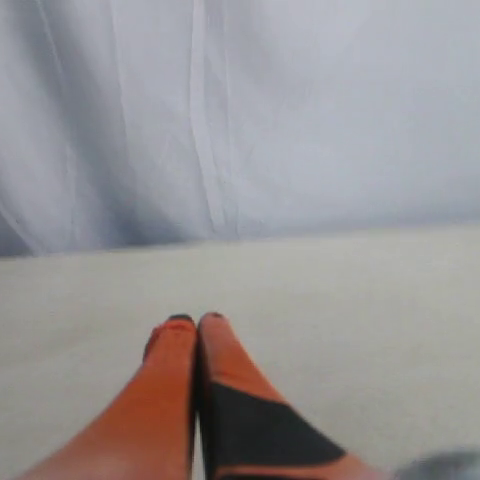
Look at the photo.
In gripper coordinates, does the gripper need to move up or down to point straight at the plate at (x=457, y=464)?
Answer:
down
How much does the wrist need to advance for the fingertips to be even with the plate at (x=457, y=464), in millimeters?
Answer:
168 millimeters
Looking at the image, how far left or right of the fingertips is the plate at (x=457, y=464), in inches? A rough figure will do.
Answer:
right: 7 inches
